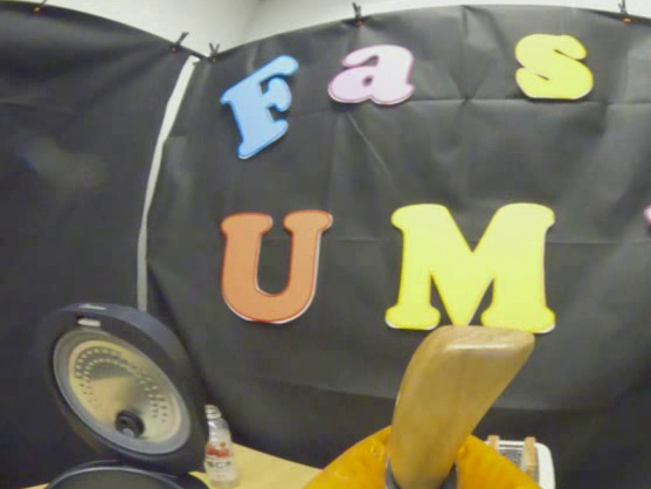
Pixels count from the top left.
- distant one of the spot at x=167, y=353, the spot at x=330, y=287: spot at x=330, y=287
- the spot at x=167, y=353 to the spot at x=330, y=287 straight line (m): 0.511
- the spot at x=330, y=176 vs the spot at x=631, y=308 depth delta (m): 0.358
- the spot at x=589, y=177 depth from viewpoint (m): 0.651
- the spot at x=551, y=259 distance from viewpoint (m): 0.650
